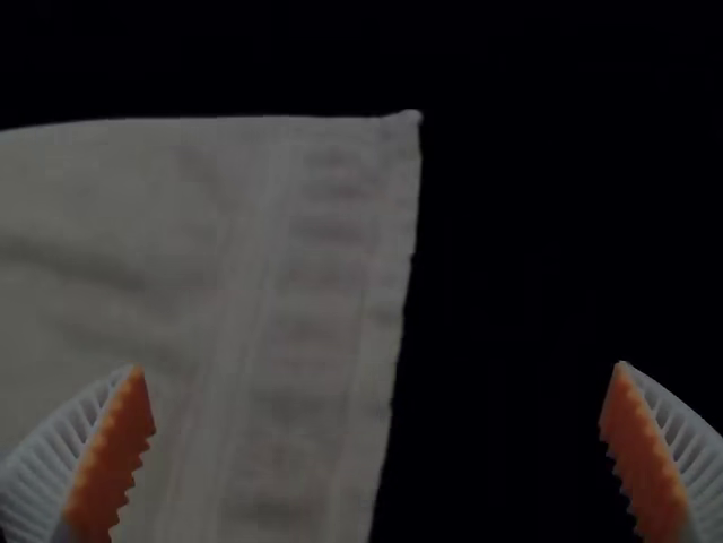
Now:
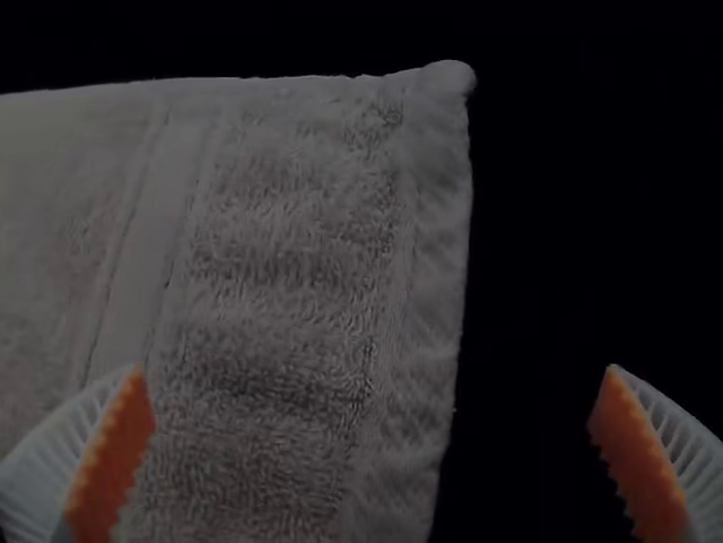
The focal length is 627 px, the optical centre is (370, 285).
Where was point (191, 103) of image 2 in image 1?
[282, 129]
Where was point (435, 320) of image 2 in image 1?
[403, 211]
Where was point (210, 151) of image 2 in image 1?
[296, 150]
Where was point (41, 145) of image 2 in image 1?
[189, 146]
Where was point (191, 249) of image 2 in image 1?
[291, 190]
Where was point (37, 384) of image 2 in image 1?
[205, 252]
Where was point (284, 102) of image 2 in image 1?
[331, 129]
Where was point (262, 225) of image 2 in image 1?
[325, 179]
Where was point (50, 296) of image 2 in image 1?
[210, 214]
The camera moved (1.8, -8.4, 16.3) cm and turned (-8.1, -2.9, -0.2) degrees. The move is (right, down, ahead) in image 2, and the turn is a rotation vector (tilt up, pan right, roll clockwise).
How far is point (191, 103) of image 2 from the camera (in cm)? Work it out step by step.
In image 1: (282, 129)
Lens distortion: too large to triangulate
Depth ≈ 16.1 cm
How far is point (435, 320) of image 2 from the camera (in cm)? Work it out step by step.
In image 1: (403, 211)
Lens distortion: small
With the camera's turn undone = (403, 211) rotated by (8.1, 2.9, 0.2) degrees = (437, 119)
Shift in y = 119 − 320 = -201 px
Pixels from centre = 119 − 285 = -166 px
Depth = (focal length × move down − pixels from centre × move ahead) ÷ shift = (627 × (-8.4) − (-166) × 16.3) ÷ (-201) = (-5266.8 − (-2705.8)) ÷ (-201) = -2561 ÷ (-201) = 12.7 cm
